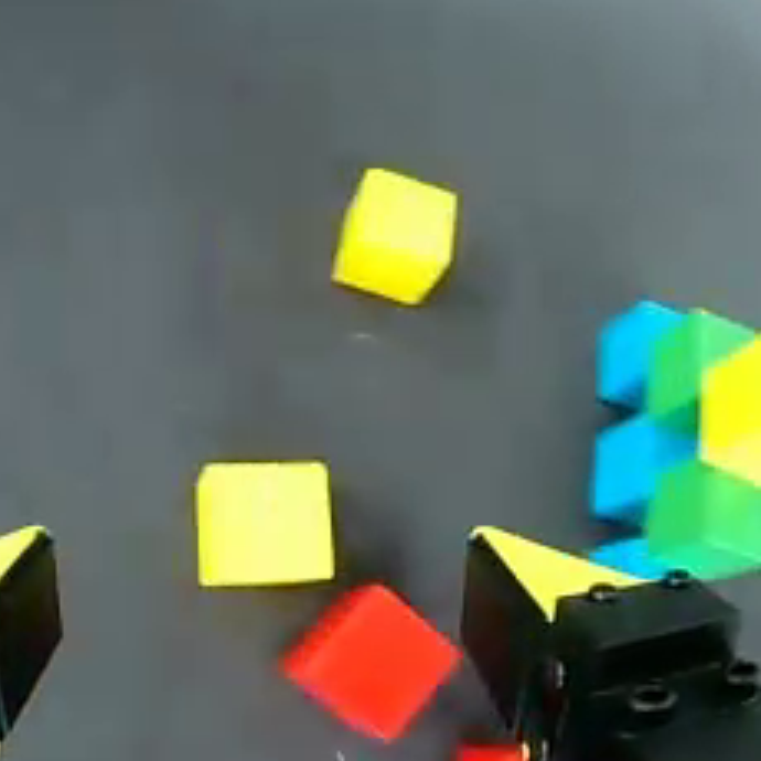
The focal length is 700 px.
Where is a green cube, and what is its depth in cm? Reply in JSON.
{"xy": [709, 521], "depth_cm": 15.9}
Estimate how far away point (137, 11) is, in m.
0.286
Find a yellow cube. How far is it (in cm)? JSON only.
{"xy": [402, 223], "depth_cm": 22.0}
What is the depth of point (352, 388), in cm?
22.0
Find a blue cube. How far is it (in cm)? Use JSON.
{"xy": [630, 339], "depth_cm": 23.4}
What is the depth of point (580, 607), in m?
0.077
